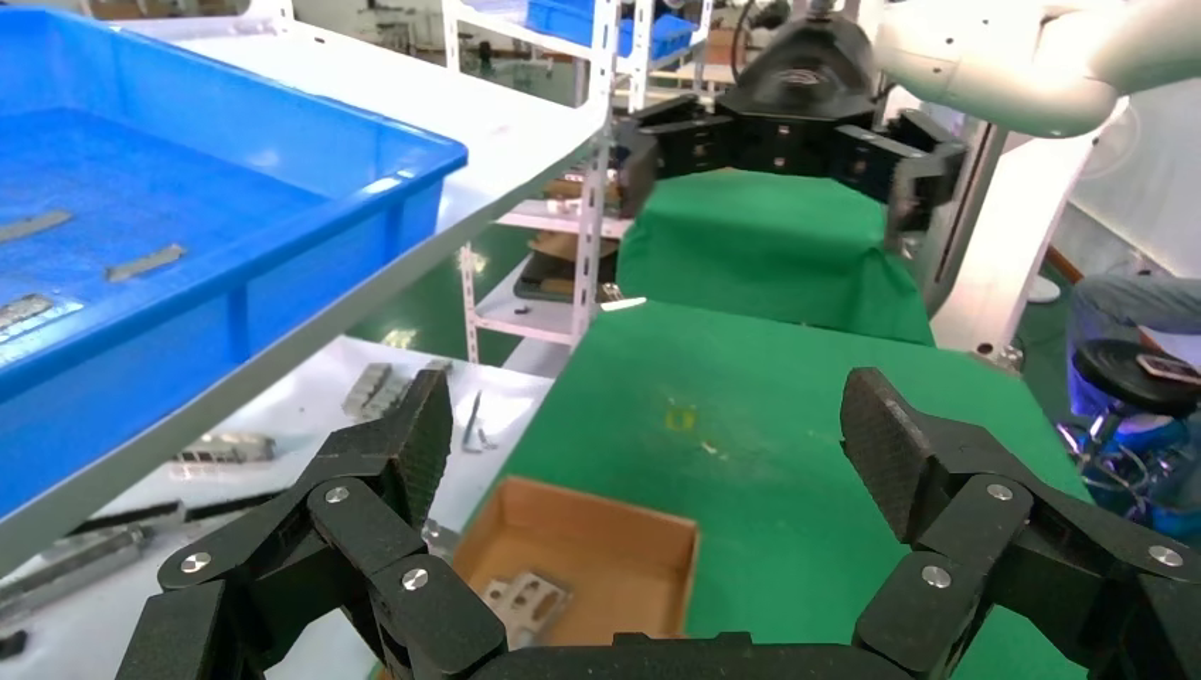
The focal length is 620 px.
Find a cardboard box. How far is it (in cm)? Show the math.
Position in the image: (611, 548)
Edge pixels: (460, 543), (687, 599)
Apparent size = √((687 − 460)² + (599 − 543)²) = 234 px
True size ≈ 19.4 cm
Depth = focal length × true size ÷ apparent size = 620 × 19.4 ÷ 234 = 51.4 cm
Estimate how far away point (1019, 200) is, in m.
1.66
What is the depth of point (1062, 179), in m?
1.58
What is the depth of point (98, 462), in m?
0.22
